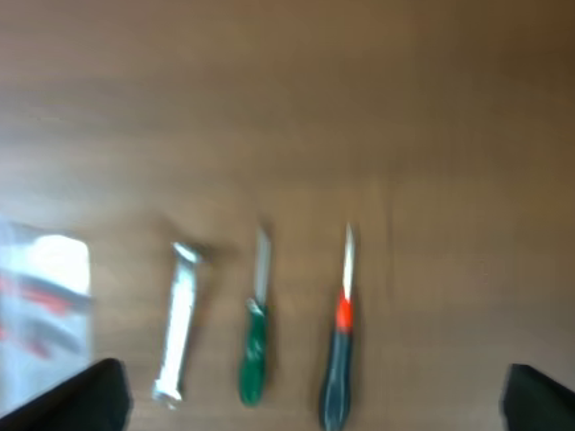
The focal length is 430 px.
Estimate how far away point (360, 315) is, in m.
0.319
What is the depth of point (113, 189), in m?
0.333
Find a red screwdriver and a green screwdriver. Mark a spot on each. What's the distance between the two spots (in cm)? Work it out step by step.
Red screwdriver: pixel (335, 406), depth ≈ 29.7 cm
Green screwdriver: pixel (253, 373), depth ≈ 30.1 cm
Gap in the image plane ≈ 6.1 cm
Depth gap = 30.1 - 29.7 = 0.4 cm
Straight-line distance = sqrt(gap in the image plane^2 + depth gap^2) = sqrt(6.1^2 + 0.4^2) = 6.1 cm
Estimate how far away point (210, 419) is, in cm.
31.8
